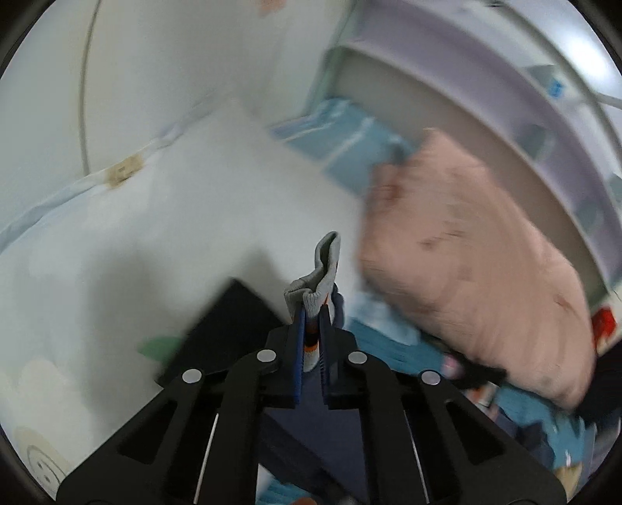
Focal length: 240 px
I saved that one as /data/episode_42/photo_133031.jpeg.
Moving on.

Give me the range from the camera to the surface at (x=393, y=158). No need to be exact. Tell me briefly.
About 64 cm.
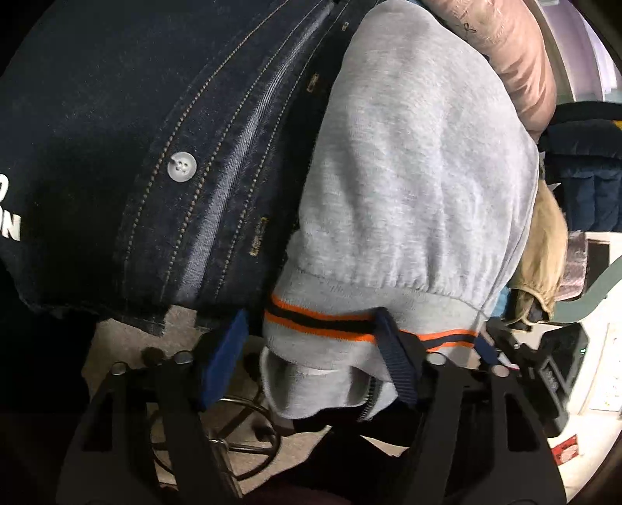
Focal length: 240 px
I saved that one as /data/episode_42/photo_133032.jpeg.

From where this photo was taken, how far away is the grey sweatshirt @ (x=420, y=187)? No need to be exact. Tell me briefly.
About 9 cm from the camera.
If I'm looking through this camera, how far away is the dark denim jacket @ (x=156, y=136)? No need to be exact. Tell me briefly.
Close to 8 cm.
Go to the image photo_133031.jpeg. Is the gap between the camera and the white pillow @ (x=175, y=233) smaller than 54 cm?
Yep
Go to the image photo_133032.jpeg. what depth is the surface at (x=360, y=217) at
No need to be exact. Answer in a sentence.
Its depth is about 9 cm.
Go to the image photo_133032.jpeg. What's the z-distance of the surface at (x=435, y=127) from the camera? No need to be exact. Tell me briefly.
About 9 cm from the camera.
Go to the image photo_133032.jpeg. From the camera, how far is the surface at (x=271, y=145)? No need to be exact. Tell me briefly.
Estimated at 11 cm.
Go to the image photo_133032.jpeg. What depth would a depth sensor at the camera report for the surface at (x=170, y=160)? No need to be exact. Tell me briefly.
8 cm.
